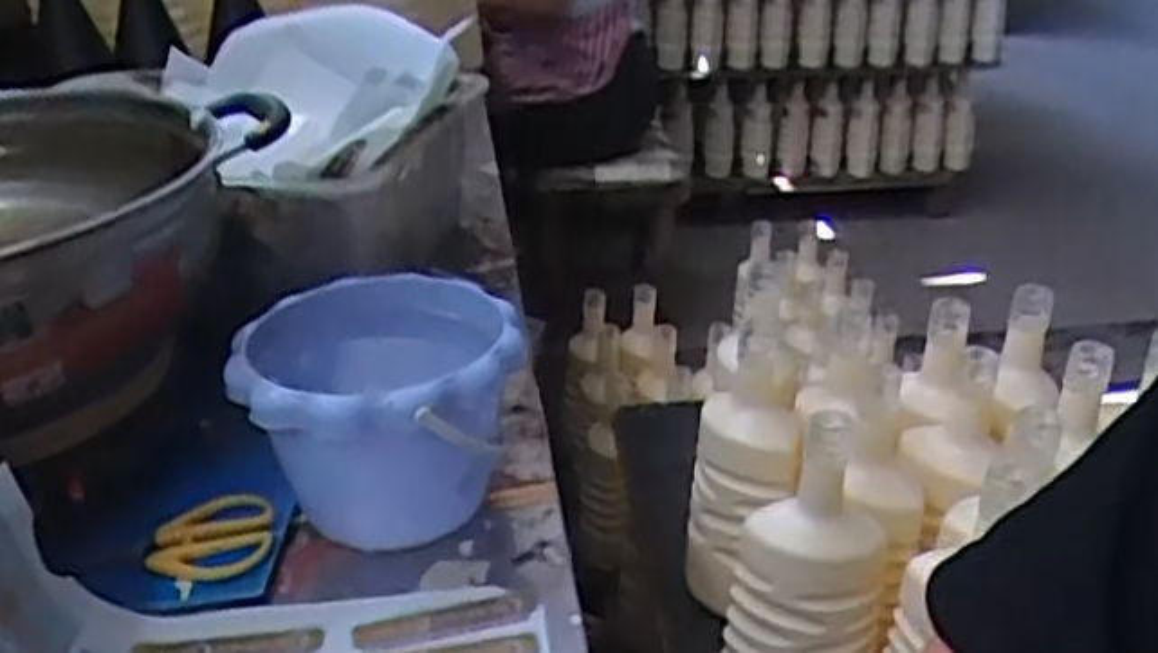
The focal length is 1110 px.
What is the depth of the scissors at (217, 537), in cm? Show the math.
Opposite edges: (145, 566), (274, 508)
Physical span across the line of sight ≈ 7.7 cm
Apparent span = sqrt((274 - 145)^2 + (566 - 508)^2) = 141 px
Depth = focal length * physical span / apparent span = 1110 * 7.7 / 141 = 60.6 cm
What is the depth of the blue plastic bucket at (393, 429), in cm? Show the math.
Opposite edges: (223, 368), (518, 368)
Physical span across the line of sight ≈ 16.3 cm
Apparent span = 518 - 223 = 295 px
Depth = focal length * physical span / apparent span = 1110 * 16.3 / 295 = 61.3 cm
